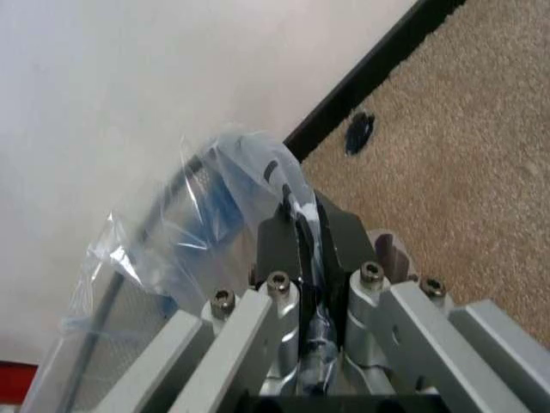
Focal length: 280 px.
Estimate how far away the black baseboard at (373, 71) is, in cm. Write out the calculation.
True size ~ 4.7 cm
Opposite edges: (361, 59), (383, 81)
Apparent size = sqrt((383 - 361)**2 + (81 - 59)**2) = 31 px
Distance from the camera = focal length * true size / apparent size = 280 * 4.7 / 31 = 42.5 cm
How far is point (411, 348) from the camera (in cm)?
7.1
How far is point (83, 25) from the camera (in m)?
0.330
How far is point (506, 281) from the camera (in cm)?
28.2
